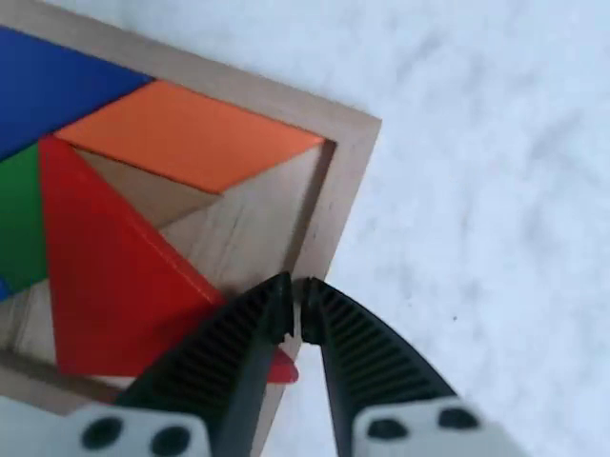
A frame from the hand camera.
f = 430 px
the wooden tray at (342, 190) range from camera ... 12.3 cm
the spot at (198, 156) range from camera ... 11.8 cm
real distance the spot at (503, 93) to the wooden tray at (342, 190) ... 5.3 cm
distance from camera to the spot at (503, 93) ... 12.1 cm
the spot at (195, 171) depth value ... 11.9 cm
